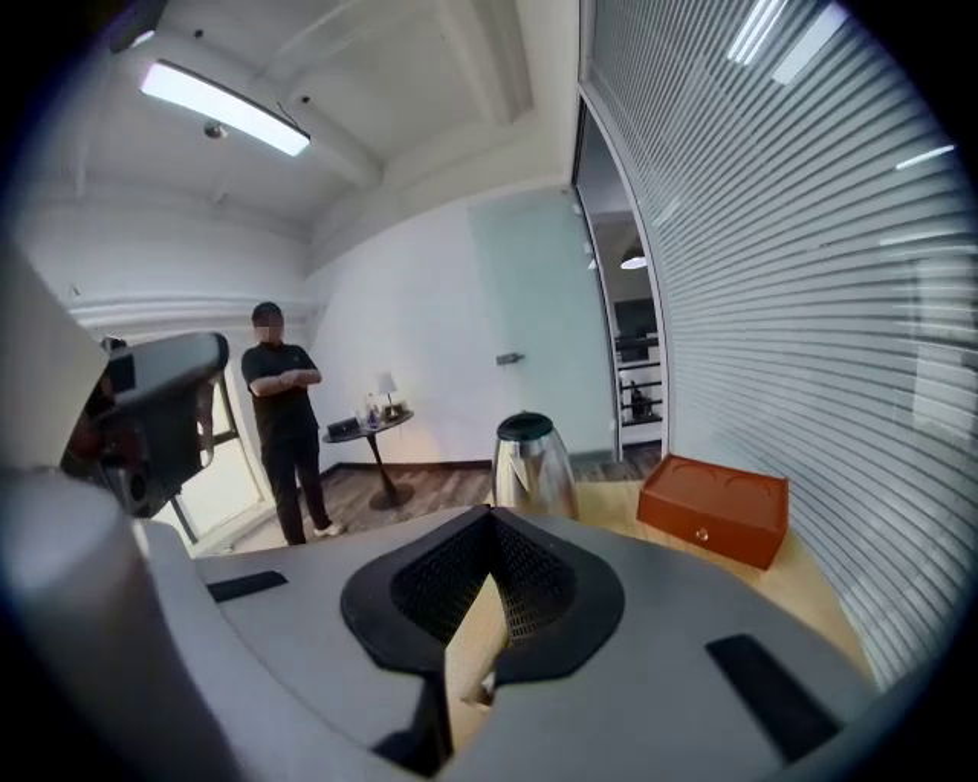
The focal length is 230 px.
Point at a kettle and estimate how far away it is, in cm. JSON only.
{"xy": [527, 466], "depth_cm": 33.3}
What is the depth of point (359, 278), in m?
2.04
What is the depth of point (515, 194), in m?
1.55
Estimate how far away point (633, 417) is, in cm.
193.5
